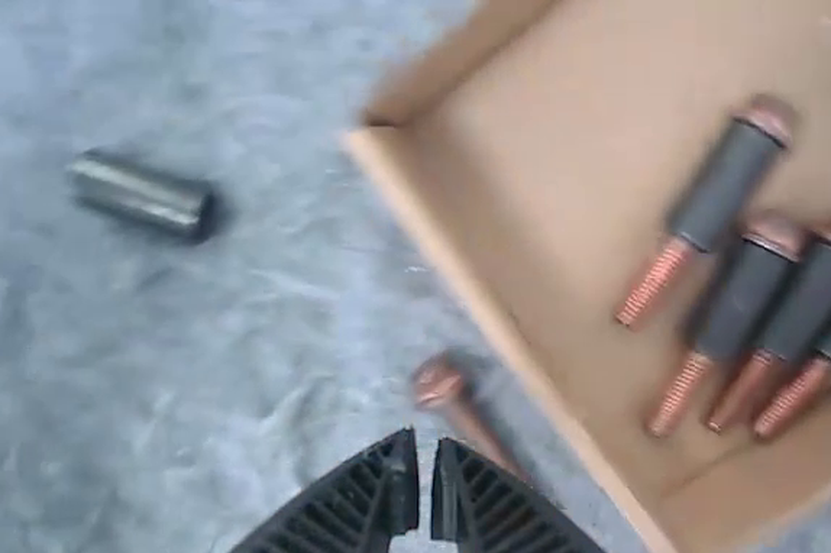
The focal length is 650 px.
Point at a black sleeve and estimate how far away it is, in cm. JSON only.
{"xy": [145, 196], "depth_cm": 20.0}
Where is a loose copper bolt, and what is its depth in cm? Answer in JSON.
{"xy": [445, 395], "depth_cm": 21.3}
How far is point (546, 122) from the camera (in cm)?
20.3
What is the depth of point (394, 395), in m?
0.220
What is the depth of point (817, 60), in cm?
19.9
